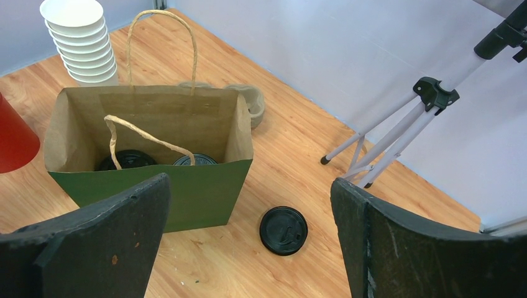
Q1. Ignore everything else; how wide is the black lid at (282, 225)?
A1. ~9.2 cm

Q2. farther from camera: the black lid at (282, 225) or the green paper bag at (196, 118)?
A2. the black lid

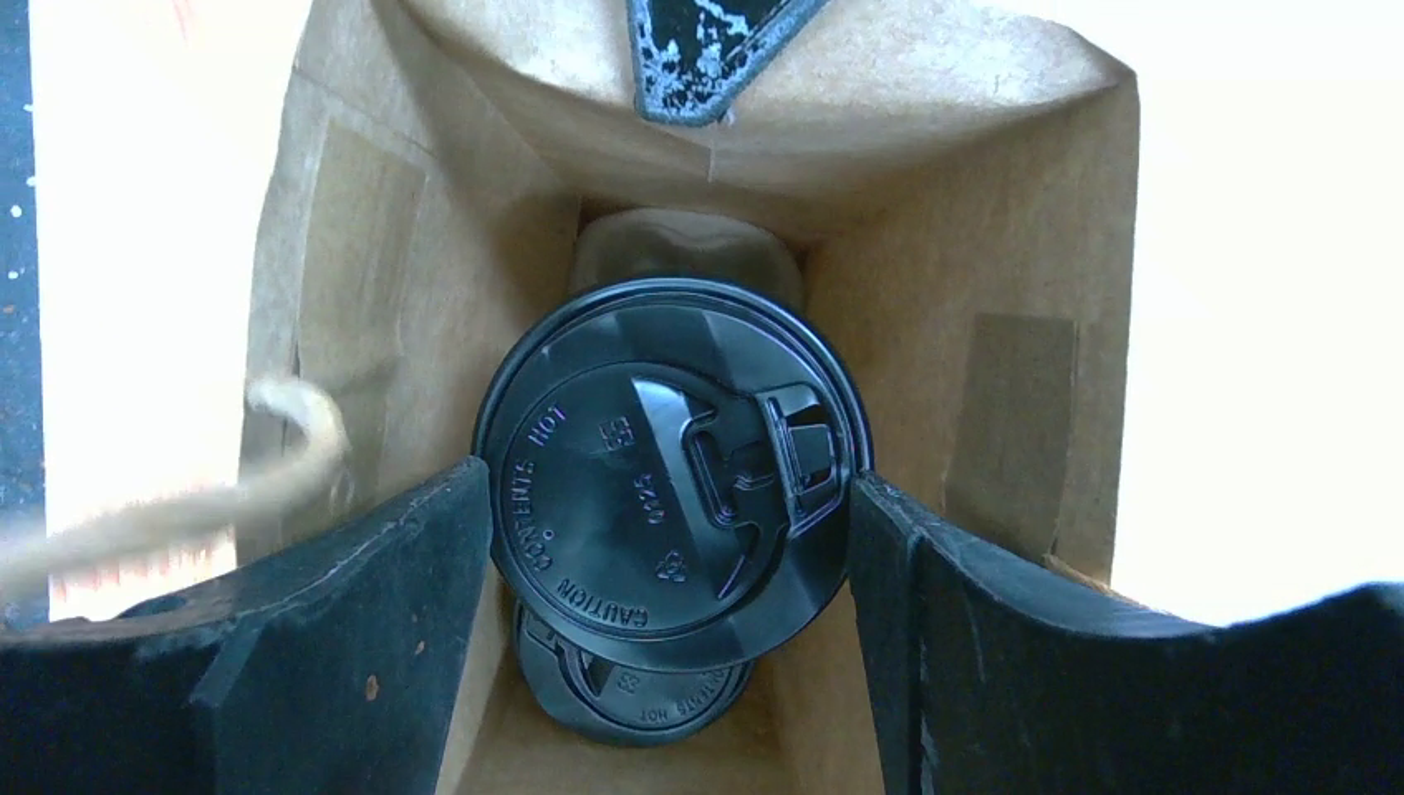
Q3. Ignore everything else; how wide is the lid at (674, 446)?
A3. ~7.3 cm

